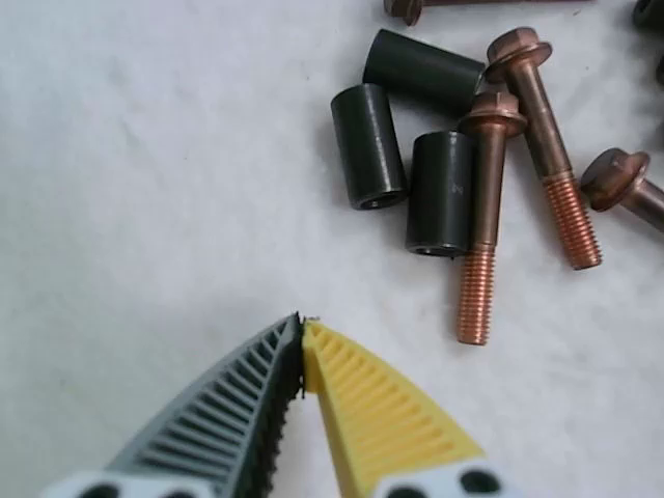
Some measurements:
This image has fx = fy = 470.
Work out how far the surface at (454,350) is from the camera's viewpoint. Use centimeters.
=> 15.1 cm
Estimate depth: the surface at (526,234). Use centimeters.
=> 15.4 cm
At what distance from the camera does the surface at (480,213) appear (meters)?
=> 0.145 m
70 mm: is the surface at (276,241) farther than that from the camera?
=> yes
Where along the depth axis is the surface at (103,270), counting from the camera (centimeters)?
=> 16.6 cm
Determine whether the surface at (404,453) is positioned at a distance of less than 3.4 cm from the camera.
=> no
